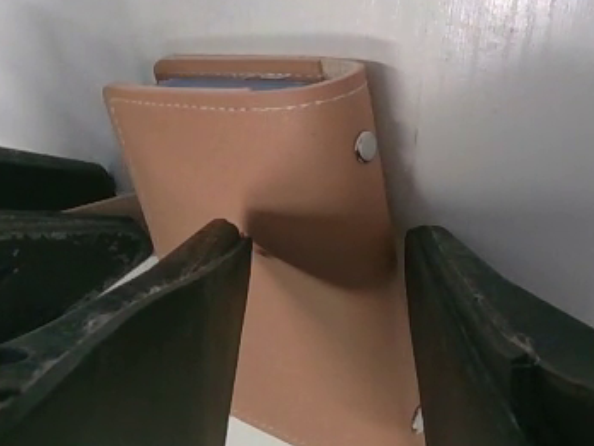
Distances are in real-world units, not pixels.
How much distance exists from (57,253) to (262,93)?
85 millimetres

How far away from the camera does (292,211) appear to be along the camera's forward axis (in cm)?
14.7

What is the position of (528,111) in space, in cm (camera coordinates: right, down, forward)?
(4.2, -2.0, 11.9)

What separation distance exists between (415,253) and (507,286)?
0.114 feet

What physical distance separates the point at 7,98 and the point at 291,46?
0.463 ft

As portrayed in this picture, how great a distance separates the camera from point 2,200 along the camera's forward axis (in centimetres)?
21.5

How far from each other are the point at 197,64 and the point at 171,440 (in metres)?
0.10

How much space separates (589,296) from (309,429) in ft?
0.29

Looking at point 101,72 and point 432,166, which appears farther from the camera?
point 101,72

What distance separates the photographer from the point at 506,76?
0.387 feet

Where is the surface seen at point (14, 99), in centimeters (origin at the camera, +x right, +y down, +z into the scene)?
(-10.0, -4.4, 24.1)

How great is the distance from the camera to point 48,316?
0.20m

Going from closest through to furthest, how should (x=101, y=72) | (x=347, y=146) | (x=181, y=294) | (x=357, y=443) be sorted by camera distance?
(x=181, y=294) → (x=347, y=146) → (x=357, y=443) → (x=101, y=72)

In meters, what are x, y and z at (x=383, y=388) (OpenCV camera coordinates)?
(0.021, 0.039, 0.164)

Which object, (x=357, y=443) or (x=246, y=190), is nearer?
(x=246, y=190)

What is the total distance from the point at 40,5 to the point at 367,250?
0.13m

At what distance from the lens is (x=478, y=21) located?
4.57 inches

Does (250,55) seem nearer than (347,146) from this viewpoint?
No

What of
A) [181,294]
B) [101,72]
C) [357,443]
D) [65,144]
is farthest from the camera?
[65,144]

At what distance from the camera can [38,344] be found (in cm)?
8.0

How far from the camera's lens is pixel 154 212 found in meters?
0.18

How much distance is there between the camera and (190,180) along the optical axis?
0.16 m

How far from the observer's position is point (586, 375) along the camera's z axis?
2.55 inches
